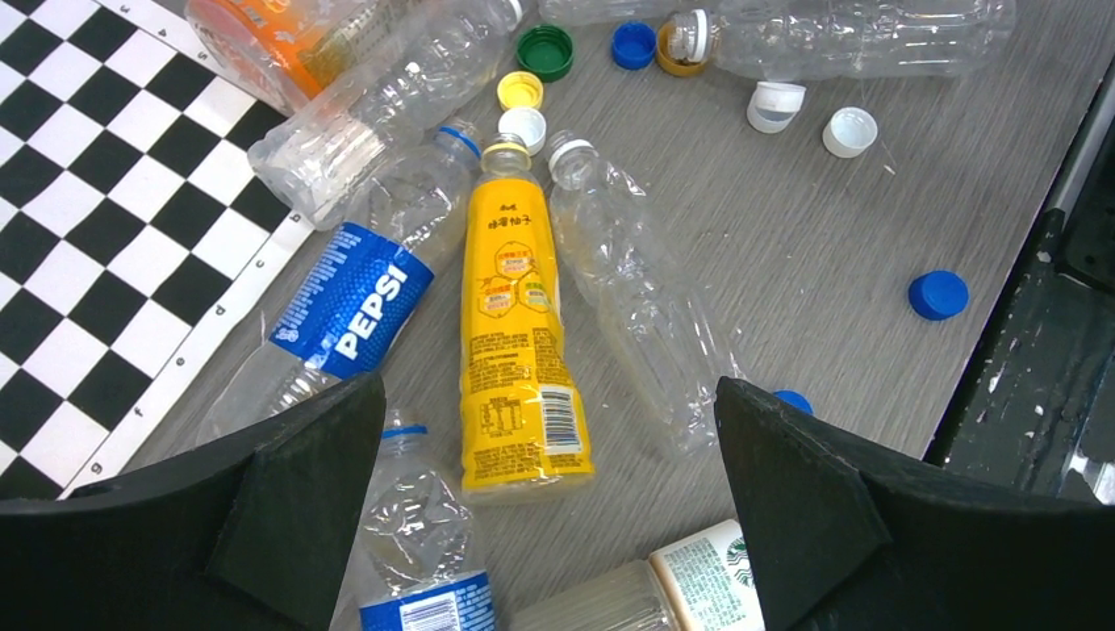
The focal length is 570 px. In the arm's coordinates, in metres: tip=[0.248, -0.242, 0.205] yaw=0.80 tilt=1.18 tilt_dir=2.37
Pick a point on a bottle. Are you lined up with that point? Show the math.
Bottle: pixel (660, 327)
Spot straight below the gripper: (552, 435)
Offset right in the picture: about 0.055 m
Offset up in the picture: about 0.054 m
Picture right, in the arm's axes = (cos(yaw), sin(yaw)) = (cos(0.80), sin(0.80)) = (0.697, 0.717)
Picture up, in the arm's axes = (-sin(yaw), cos(yaw)) = (-0.717, 0.697)
Move = offset right * picture right + offset up * picture up = 0.055 * (0.697, 0.717) + 0.054 * (-0.717, 0.697) = (0.000, 0.077) m
Target = tip + move = (0.248, -0.242) + (0.000, 0.077) = (0.248, -0.165) m
Distance to move = sqrt(0.000^2 + 0.077^2) = 0.077 m
Lined up (within 0.02 m)? 0.077 >= 0.02, so no
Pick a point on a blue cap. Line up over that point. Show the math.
Blue cap: pixel (939, 289)
Spot straight below the gripper: (552, 435)
Offset right in the picture: about 0.235 m
Offset up in the picture: about 0.092 m
Picture right, in the arm's axes = (cos(yaw), sin(yaw)) = (cos(0.80), sin(0.80)) = (0.697, 0.717)
Picture up, in the arm's axes = (-sin(yaw), cos(yaw)) = (-0.717, 0.697)
Move = offset right * picture right + offset up * picture up = 0.235 * (0.697, 0.717) + 0.092 * (-0.717, 0.697) = (0.098, 0.233) m
Target = tip + move = (0.248, -0.242) + (0.098, 0.233) = (0.346, -0.009) m
Distance to move = sqrt(0.098^2 + 0.233^2) = 0.253 m
Already lined up (within 0.02 m)? 0.253 >= 0.02, so no
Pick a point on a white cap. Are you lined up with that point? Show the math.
White cap: pixel (850, 137)
Spot straight below the gripper: (552, 435)
Offset right in the picture: about 0.195 m
Offset up in the picture: about 0.198 m
Picture right, in the arm's axes = (cos(yaw), sin(yaw)) = (cos(0.80), sin(0.80)) = (0.697, 0.717)
Picture up, in the arm's axes = (-sin(yaw), cos(yaw)) = (-0.717, 0.697)
Move = offset right * picture right + offset up * picture up = 0.195 * (0.697, 0.717) + 0.198 * (-0.717, 0.697) = (-0.006, 0.278) m
Target = tip + move = (0.248, -0.242) + (-0.006, 0.278) = (0.242, 0.036) m
Distance to move = sqrt((-0.006)^2 + 0.278^2) = 0.278 m
Lined up (within 0.02 m)? 0.278 >= 0.02, so no
